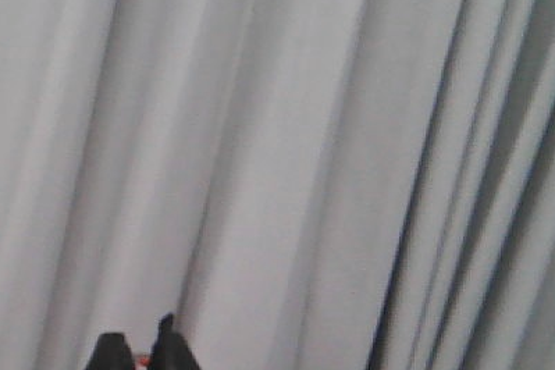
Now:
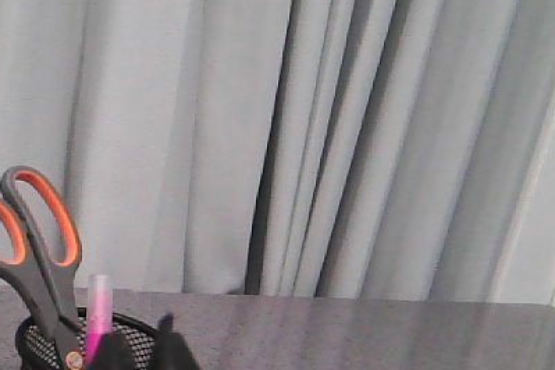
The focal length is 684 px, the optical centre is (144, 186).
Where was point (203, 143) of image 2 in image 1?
[312, 311]
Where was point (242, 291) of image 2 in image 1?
out of view
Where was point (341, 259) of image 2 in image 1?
out of view
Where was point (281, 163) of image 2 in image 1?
[391, 339]
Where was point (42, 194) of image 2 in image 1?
out of view
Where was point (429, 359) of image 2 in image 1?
out of view
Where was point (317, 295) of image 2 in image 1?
out of view
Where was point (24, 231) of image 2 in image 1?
out of view
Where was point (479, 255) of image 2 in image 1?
out of view
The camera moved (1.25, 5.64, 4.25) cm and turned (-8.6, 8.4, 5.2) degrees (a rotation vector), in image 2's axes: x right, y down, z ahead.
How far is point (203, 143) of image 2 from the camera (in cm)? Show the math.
In image 1: (312, 311)
Lens distortion: small
Without the rotation = (312, 311) rotated by (8.6, -8.4, -5.2) degrees = (213, 195)
Shift in y = 195 - 143 = 52 px
Pixels from centre = 195 - 186 = 9 px
Depth = (focal length × move down - pixels from centre × move ahead) / shift = (684 × 5.64 - 9 × 4.25) / 52 = (3857.76 - 38.25) / 52 = 3819.51 / 52 = 73.5 cm
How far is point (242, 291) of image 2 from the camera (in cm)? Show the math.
In image 1: out of view, so can't triangulate
Depth by eye ≈ 81.6 cm
